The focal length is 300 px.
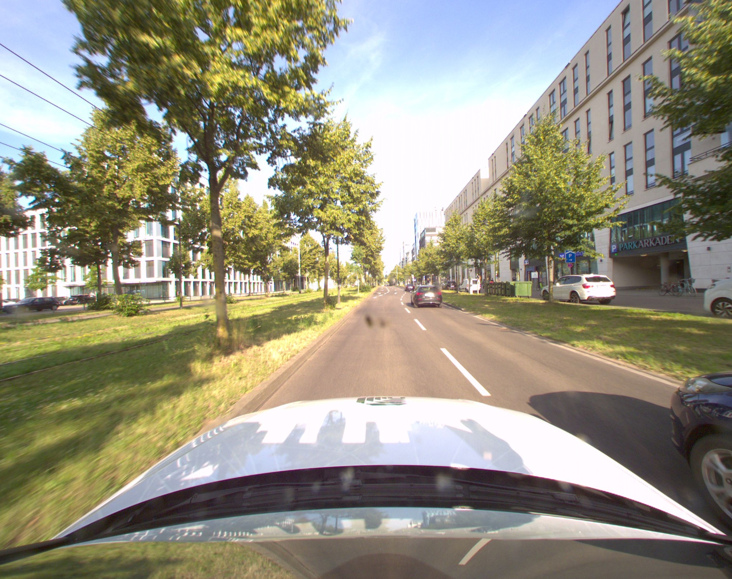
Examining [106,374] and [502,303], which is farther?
[502,303]

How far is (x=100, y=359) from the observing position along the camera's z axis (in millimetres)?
6502

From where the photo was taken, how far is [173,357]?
615cm

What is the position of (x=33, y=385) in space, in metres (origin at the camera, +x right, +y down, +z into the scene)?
(-5.10, 1.46, 4.82)

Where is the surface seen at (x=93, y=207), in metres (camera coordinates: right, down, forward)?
(-12.81, -3.83, 14.49)

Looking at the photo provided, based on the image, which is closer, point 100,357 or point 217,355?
point 217,355

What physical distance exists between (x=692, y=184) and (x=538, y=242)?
6.59 metres

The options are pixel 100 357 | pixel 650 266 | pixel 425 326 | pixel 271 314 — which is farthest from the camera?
pixel 650 266

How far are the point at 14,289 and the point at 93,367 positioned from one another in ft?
284

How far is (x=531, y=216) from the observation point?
14.0m

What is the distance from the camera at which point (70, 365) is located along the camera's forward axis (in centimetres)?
597

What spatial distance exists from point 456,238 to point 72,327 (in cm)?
3177

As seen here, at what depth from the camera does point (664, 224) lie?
7.82m

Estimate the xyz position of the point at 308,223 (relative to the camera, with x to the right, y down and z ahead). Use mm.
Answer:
(-2790, -3164, 14633)

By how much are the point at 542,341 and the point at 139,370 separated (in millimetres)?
8830

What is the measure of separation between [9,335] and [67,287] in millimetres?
66203

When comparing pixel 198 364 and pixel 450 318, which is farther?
pixel 450 318

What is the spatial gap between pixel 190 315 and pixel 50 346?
845cm

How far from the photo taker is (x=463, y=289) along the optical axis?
38.2m

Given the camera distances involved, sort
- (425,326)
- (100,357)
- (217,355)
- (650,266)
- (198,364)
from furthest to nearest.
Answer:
1. (650,266)
2. (425,326)
3. (100,357)
4. (217,355)
5. (198,364)

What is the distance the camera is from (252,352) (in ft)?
19.4

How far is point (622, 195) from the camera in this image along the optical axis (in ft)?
42.7

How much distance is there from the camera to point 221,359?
5428 mm
